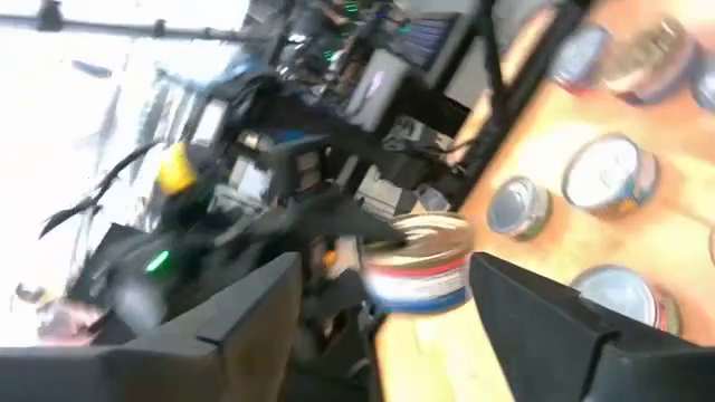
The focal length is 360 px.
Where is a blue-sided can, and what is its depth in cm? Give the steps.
Position in the image: (416, 273)
Edge pixels: (415, 313), (420, 215)
Size in the image = √((420 − 415)² + (313 − 215)²) = 98 px
Physical size ≈ 6.8 cm
Distance = focal length × physical size ÷ size in the image = 360 × 6.8 ÷ 98 = 25.0 cm
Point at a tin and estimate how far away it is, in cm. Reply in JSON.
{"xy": [609, 284], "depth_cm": 32.0}
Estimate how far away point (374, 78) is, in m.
1.088
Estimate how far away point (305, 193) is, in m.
0.275
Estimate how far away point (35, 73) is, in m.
2.962
